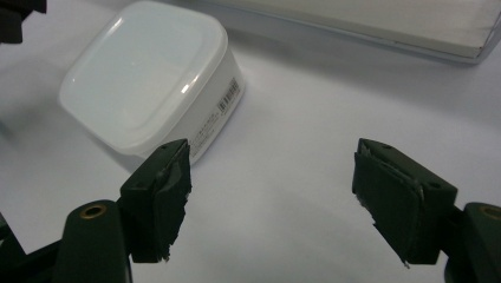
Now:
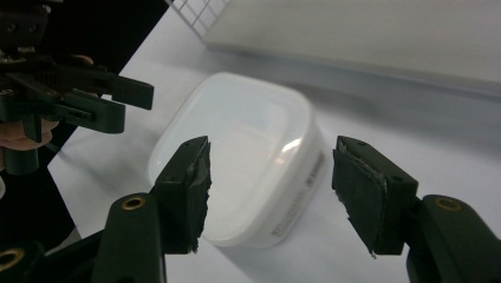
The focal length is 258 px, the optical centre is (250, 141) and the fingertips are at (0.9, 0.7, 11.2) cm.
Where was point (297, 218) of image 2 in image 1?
[211, 141]
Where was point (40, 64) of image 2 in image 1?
out of view
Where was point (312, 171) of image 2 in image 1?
[225, 96]
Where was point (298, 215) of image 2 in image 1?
[212, 137]
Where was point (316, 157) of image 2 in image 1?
[228, 83]
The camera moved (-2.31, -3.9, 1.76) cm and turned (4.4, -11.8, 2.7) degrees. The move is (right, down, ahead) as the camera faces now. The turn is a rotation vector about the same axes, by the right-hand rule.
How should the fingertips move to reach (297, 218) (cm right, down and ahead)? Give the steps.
In image 1: (211, 141)
Lens distortion: small
Without the rotation = (211, 141) rotated by (-4.4, 11.8, -2.7) degrees = (265, 161)
Parallax in y = 161 - 218 = -57 px
Pixels from centre = 161 - 141 = 20 px
Depth = (focal length * move down - pixels from centre * move ahead) / parallax = (258 * (-3.9) - 20 * 1.76) / (-57) = (-1006.2 - 35.2) / (-57) = -1041.4 / (-57) = 18.3 cm
Right of the camera = (x - centre x) * depth / focal length = (297 - 250) * 18.3 / 258 = 3.3 cm
Down from the camera = (y - centre y) * depth / focal length = (218 - 141) * 18.3 / 258 = 5.5 cm
From the fingertips = (right, down, depth) - fingertips = (3.3, 5.5, 18.3) - (0.9, 0.7, 11.2) = (2.4, 4.8, 7.1) cm
Between the fingers? no
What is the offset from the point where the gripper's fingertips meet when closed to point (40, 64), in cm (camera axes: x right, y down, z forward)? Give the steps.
In image 1: out of view, so can't triangulate
Depth by eye: about 21.4 cm
Right of the camera: about -17.6 cm
Down from the camera: about -6.5 cm
From the fingertips = (right, down, depth) - fingertips = (-17.6, -6.5, 21.4) - (0.9, 0.7, 11.2) = (-18.5, -7.2, 10.2) cm
Between the fingers? no
